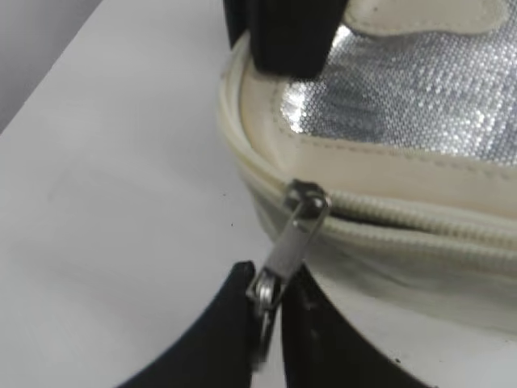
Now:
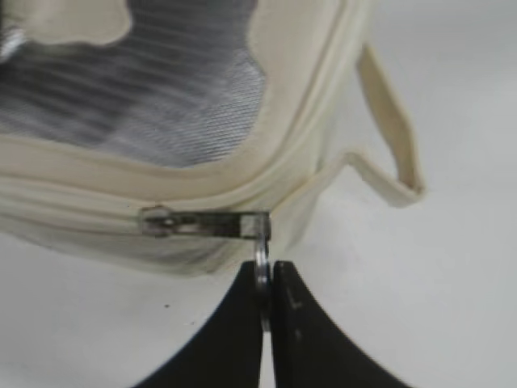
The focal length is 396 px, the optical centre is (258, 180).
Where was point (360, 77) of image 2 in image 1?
out of view
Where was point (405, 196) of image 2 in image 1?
out of view
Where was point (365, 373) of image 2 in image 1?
on the gripper
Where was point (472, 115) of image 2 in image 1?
out of view
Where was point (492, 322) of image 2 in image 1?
out of view
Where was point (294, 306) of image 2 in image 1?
on the gripper
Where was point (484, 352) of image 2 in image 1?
out of view
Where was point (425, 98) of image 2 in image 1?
out of view
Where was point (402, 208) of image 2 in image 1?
out of view
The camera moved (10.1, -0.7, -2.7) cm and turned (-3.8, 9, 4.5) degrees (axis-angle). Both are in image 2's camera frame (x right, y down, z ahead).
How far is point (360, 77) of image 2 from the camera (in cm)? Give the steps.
In image 1: out of view, so can't triangulate
Depth ≈ 27.0 cm
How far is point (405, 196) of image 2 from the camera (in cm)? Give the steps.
In image 1: out of view, so can't triangulate
Depth ≈ 24.1 cm
